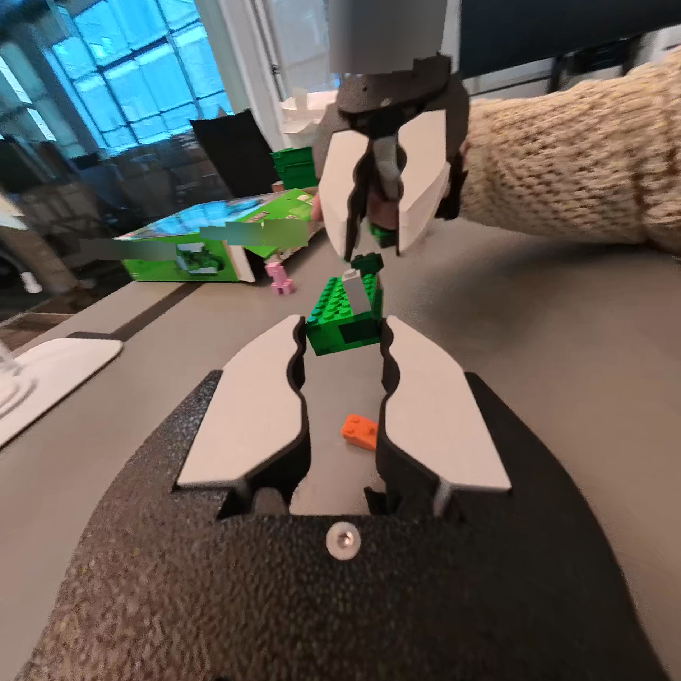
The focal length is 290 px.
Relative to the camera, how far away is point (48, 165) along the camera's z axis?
3499 mm

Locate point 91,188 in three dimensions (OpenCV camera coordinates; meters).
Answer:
(-2.726, -1.667, 3.183)

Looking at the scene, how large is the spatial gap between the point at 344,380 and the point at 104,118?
20.137 feet

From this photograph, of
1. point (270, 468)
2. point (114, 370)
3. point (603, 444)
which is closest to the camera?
point (270, 468)

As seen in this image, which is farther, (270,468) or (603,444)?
(603,444)

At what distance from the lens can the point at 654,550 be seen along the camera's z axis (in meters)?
0.120

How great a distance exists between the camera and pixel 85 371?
318 mm

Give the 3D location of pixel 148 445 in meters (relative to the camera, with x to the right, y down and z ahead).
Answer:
(-0.046, 0.025, 0.070)

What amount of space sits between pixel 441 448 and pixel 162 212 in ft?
13.274

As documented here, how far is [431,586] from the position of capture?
1.75 inches

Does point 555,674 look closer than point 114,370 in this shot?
Yes

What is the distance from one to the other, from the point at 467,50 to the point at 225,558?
2.995 metres

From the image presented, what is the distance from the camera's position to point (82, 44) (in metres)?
3.715

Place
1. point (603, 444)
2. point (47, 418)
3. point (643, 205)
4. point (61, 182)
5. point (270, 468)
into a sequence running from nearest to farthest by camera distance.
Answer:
point (270, 468) → point (603, 444) → point (643, 205) → point (47, 418) → point (61, 182)

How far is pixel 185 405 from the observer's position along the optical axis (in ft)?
0.264

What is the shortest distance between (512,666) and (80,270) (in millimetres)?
3662

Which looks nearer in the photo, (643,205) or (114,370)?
(643,205)

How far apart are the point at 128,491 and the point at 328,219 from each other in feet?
0.510

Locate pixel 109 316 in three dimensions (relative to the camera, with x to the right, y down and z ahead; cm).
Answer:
(-34.9, -3.6, 43.8)

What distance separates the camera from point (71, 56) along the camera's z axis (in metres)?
3.797

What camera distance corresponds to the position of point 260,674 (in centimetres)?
3.7

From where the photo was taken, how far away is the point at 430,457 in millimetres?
68

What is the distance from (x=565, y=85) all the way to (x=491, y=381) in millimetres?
3050
